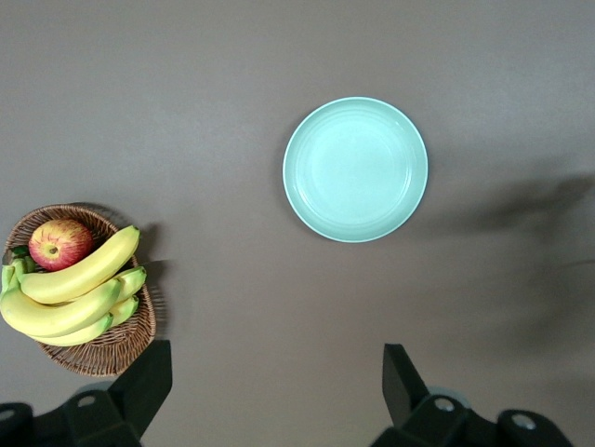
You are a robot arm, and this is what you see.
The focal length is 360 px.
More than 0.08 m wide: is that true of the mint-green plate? Yep
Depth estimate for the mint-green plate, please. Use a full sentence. The estimated depth of the mint-green plate from the camera is 0.510 m.
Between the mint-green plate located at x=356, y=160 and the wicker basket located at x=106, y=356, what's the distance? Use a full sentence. distance from the mint-green plate located at x=356, y=160 to the wicker basket located at x=106, y=356 is roughly 0.502 m
